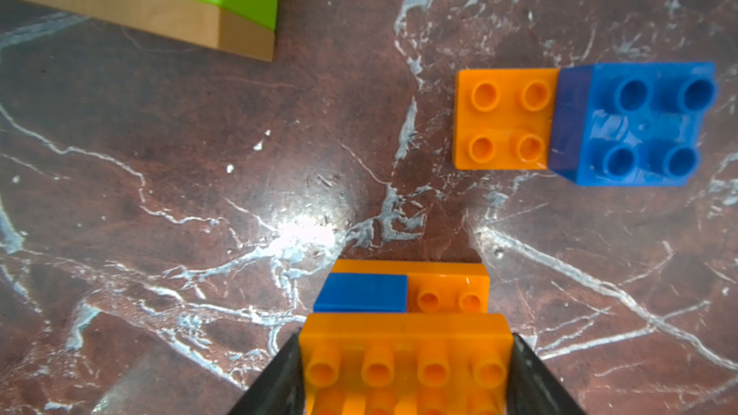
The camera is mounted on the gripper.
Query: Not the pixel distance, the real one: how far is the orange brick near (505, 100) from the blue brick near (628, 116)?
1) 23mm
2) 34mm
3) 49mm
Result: 2)
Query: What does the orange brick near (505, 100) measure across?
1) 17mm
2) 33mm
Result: 2)
